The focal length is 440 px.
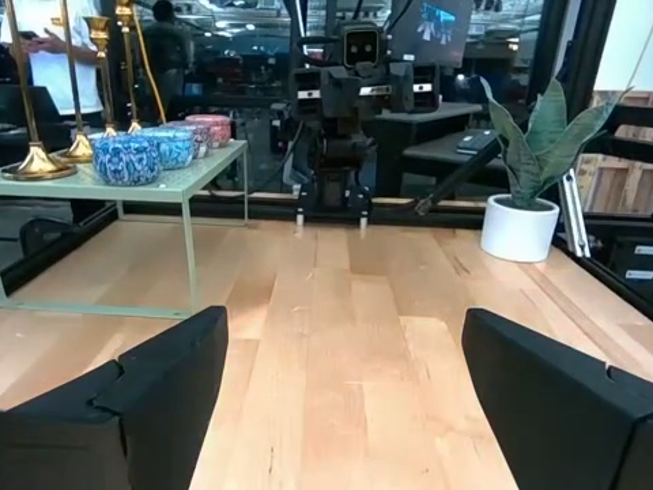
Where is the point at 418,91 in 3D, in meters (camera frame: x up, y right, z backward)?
(0.195, 0.117, -0.570)

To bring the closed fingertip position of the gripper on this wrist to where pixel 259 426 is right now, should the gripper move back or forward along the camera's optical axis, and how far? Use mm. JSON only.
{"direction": "forward", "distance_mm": 204}

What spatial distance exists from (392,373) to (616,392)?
12.88 inches

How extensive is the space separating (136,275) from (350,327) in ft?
0.899

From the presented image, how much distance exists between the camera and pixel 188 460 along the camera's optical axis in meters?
0.081

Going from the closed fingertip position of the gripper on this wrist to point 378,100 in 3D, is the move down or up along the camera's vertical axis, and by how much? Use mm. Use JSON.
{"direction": "up", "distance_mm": 205}

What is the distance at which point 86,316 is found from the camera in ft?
1.430

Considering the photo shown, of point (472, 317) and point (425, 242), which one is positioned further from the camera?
point (425, 242)

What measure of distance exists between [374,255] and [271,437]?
363 mm

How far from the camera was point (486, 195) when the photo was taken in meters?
0.849

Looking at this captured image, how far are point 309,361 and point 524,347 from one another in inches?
12.70

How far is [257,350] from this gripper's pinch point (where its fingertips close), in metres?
0.309

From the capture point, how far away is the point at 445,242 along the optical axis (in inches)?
27.28

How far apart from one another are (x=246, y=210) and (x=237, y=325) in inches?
13.58

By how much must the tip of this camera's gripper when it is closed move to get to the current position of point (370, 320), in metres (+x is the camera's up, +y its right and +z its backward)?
(-0.059, 0.041, -0.353)

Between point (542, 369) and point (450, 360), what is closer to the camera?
point (542, 369)

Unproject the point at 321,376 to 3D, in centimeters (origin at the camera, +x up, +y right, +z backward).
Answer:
(-11.1, -0.4, -37.1)

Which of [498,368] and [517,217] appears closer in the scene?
[498,368]

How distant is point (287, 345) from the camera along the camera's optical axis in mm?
411

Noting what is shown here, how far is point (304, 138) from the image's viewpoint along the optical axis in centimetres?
73.4

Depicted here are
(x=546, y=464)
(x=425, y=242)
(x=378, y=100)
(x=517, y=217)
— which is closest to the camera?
(x=546, y=464)

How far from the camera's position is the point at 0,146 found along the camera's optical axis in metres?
1.784

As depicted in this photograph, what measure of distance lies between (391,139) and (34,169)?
33.30 inches

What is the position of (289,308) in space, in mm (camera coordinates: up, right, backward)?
(-69, -41, -478)

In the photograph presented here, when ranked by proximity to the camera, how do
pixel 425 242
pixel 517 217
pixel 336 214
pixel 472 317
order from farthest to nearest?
pixel 336 214 > pixel 425 242 > pixel 517 217 > pixel 472 317

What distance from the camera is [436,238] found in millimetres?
704

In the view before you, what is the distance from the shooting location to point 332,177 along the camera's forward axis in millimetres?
734
